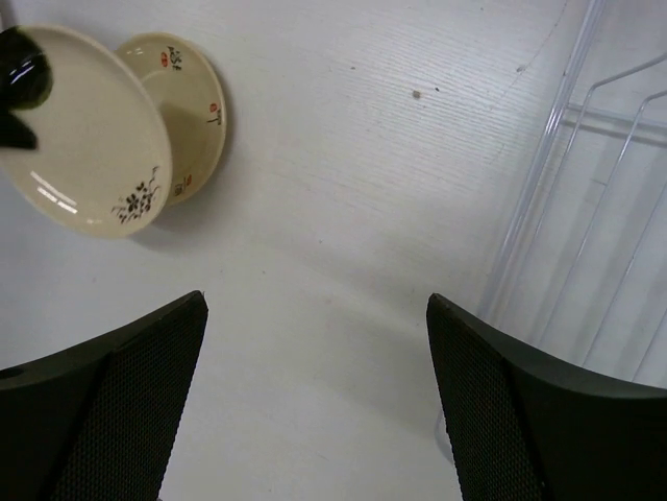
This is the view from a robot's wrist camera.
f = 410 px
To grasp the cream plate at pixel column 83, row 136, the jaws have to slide left.
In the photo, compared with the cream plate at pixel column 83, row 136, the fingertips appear lower.
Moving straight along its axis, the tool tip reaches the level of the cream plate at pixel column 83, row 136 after 18.4 centimeters.
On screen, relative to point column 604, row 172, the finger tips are lower.
